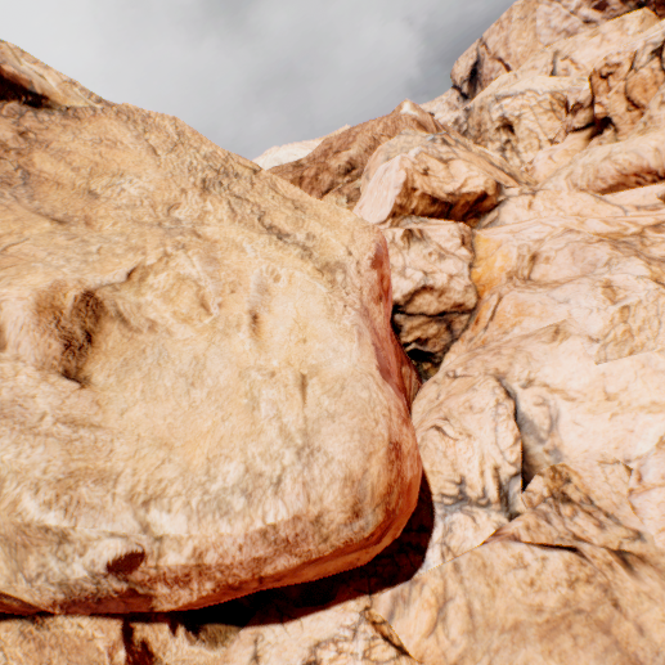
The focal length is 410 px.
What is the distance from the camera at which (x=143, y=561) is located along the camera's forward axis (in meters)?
4.15

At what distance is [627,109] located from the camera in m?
30.0

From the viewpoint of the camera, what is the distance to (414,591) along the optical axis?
7.41 m

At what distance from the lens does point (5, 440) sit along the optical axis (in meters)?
4.45

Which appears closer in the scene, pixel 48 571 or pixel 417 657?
pixel 48 571

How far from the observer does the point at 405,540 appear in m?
8.70

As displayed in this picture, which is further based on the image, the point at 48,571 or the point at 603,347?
the point at 603,347

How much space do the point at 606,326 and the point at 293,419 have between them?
8.20 meters

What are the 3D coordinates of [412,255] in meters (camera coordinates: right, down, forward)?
(2.85, -2.74, 14.39)

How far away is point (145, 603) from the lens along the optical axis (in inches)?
178

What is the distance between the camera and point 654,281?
9612 mm

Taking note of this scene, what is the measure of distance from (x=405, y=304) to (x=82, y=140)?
1052cm

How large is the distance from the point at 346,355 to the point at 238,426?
1962 millimetres

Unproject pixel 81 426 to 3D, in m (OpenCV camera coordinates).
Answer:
(-2.89, 1.08, 4.92)

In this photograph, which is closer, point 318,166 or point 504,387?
point 504,387

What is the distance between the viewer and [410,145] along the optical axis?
1880 cm

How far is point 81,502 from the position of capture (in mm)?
4169

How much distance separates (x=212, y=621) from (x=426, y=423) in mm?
6124

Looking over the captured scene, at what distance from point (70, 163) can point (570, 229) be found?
13.9 m

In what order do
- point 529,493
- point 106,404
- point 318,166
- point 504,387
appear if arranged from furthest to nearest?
1. point 318,166
2. point 504,387
3. point 529,493
4. point 106,404

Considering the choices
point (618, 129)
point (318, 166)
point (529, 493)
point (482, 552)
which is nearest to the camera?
point (482, 552)

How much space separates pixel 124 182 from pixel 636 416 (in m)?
12.7

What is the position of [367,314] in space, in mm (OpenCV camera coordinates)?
(683, -349, 7847)
